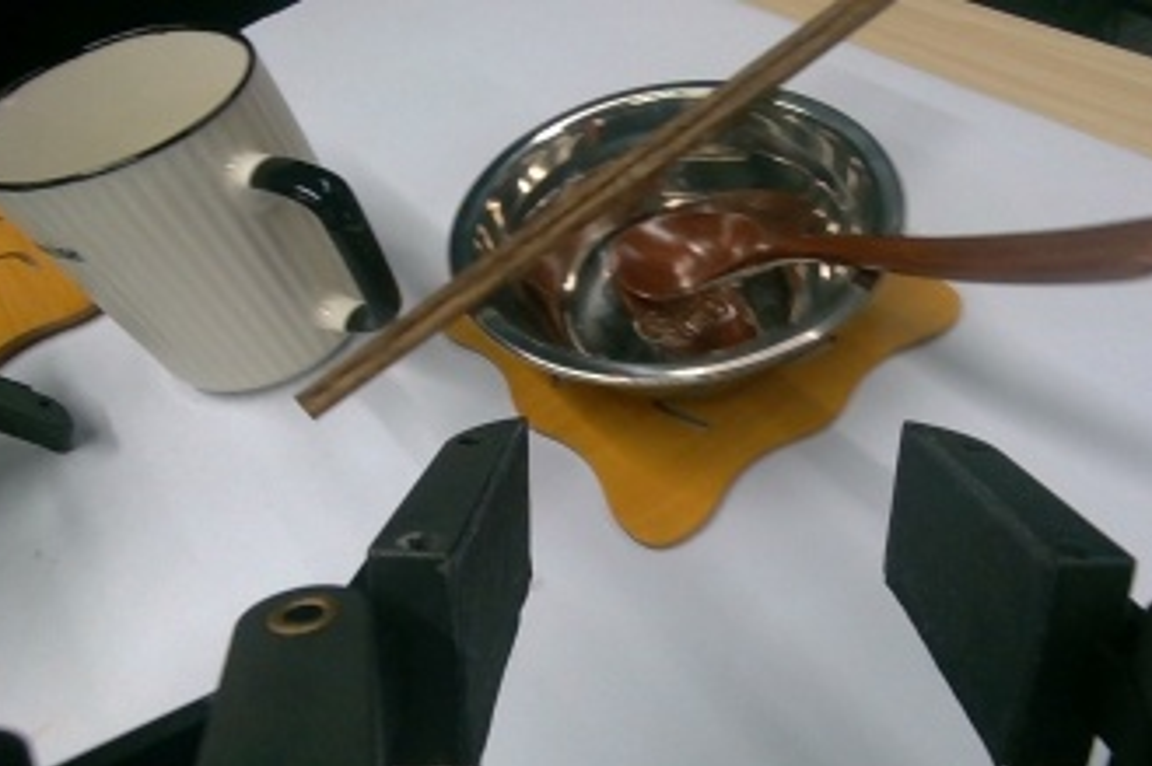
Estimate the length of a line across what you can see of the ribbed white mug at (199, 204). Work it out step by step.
Actual size ≈ 8.0 cm
Endpoints: (83, 285), (302, 134)
Size in pixels = √((302 - 83)² + (285 - 134)²) = 266 px
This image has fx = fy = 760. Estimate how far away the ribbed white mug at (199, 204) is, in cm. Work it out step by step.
Depth = focal length × actual size / size in pixels = 760 × 8.0 / 266 = 22.9 cm
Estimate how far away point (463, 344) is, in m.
0.277
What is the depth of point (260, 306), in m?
0.248
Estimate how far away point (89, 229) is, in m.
0.211
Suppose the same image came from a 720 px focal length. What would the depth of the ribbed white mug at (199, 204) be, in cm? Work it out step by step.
Depth = focal length × actual size / size in pixels = 720 × 8.0 / 266 = 21.7 cm
